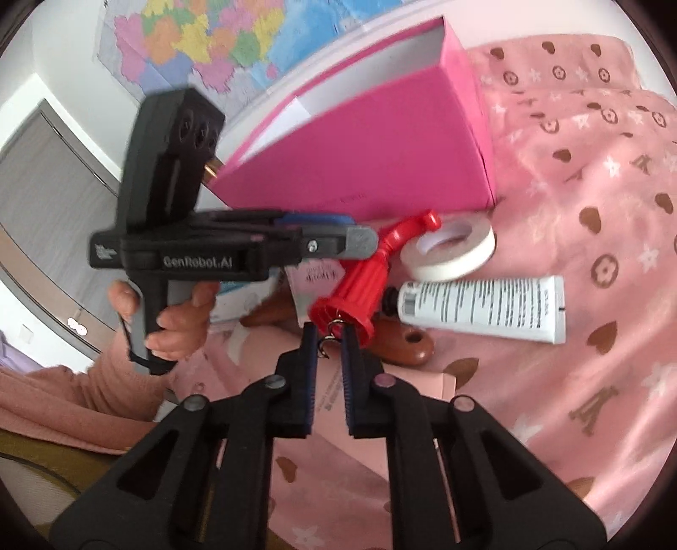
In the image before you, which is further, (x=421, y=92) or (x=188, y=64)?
(x=188, y=64)

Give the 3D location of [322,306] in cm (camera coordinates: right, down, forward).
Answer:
(-0.3, 2.0, 12.6)

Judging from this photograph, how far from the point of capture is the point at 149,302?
143mm

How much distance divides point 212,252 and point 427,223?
12.3 cm

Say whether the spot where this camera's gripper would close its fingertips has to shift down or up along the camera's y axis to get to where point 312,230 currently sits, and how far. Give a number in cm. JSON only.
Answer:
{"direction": "up", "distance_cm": 5.5}

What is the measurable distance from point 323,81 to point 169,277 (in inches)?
15.00

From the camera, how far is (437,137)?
12.6 cm

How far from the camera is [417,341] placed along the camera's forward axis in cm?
12.6

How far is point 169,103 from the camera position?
0.094 m

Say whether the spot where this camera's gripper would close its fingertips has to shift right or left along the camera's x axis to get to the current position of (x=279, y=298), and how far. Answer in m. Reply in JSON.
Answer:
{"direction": "left", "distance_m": 0.037}

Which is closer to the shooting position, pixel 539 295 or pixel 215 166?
pixel 539 295

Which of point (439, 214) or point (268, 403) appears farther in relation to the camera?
point (439, 214)

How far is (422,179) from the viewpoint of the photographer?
16.0cm

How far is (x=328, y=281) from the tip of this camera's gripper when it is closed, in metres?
0.052

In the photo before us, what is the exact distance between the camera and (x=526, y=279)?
10.4cm

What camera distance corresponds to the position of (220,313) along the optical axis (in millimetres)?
276

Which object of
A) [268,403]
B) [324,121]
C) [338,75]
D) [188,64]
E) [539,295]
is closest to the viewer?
[268,403]

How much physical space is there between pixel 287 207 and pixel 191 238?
0.539ft

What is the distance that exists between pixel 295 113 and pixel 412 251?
0.360 metres

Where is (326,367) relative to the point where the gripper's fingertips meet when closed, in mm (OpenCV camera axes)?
(-2, 20, 8)

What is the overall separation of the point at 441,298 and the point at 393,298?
0.107 ft

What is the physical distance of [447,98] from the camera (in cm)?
10.2

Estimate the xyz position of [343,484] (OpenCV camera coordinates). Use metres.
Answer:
(0.008, 0.116, 0.102)

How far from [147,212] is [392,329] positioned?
14.6 centimetres

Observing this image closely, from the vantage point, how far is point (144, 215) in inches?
4.35

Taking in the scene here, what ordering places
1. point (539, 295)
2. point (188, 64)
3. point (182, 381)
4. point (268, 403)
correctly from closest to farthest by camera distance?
point (268, 403) < point (539, 295) < point (182, 381) < point (188, 64)

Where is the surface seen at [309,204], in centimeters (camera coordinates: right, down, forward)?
(-1.7, -5.8, 24.0)
